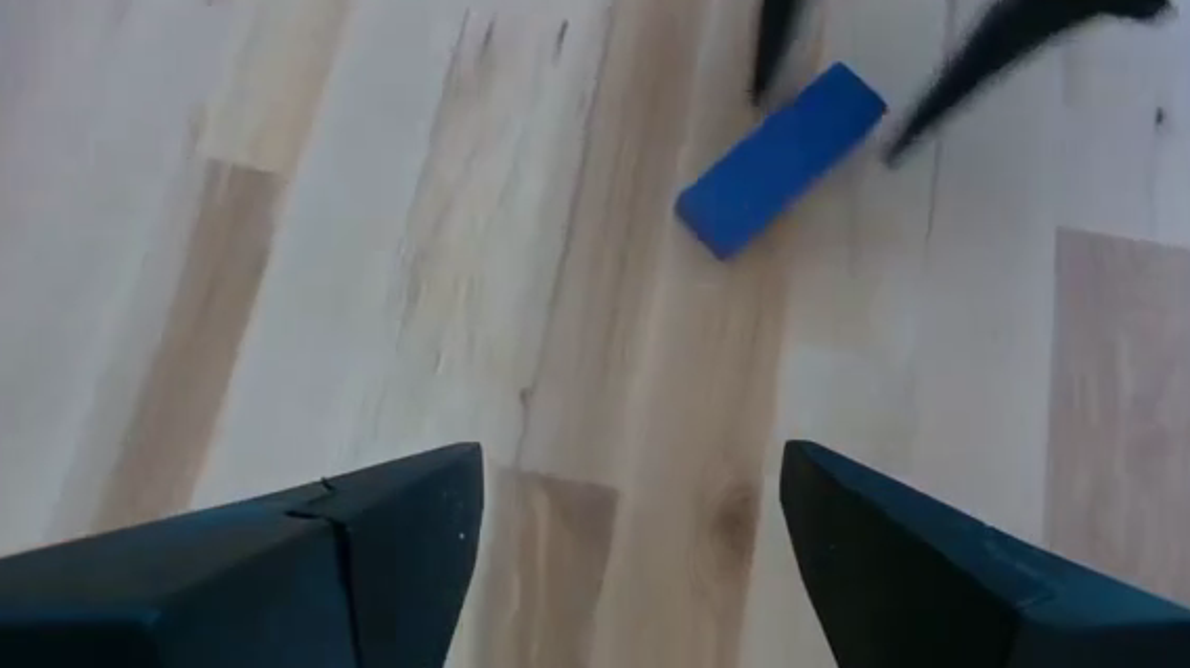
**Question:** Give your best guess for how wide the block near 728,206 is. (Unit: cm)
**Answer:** Close to 2.6 centimeters.

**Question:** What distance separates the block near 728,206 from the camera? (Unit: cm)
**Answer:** About 22.0 centimeters.

